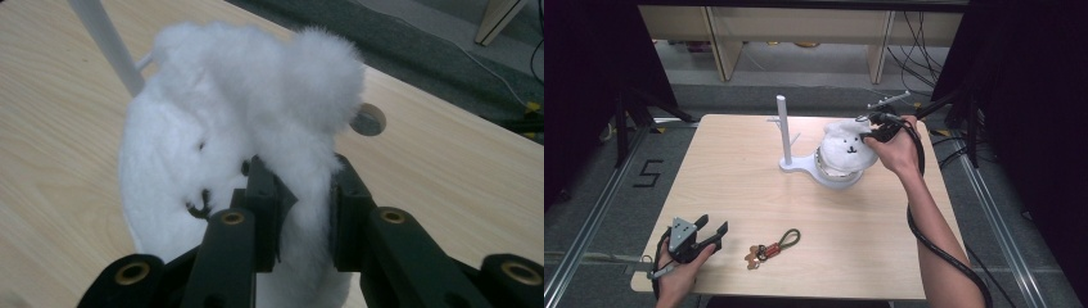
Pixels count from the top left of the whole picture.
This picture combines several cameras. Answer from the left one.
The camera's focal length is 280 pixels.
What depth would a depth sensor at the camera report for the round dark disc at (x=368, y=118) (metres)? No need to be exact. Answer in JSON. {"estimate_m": 0.34}
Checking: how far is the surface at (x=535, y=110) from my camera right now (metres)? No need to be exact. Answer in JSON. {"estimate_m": 1.01}
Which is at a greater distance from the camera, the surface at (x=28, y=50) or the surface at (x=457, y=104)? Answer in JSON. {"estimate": "surface at (x=457, y=104)"}
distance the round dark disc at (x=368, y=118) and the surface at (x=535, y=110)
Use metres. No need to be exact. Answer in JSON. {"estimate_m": 1.09}
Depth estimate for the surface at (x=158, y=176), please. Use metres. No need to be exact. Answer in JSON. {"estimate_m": 0.12}
